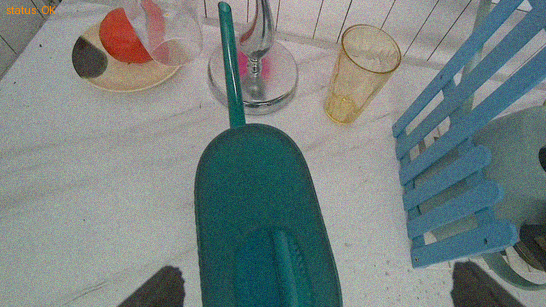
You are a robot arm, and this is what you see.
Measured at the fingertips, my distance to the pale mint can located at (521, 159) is 10.7 inches.
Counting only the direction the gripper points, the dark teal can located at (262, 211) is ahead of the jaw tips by 3.4 inches.
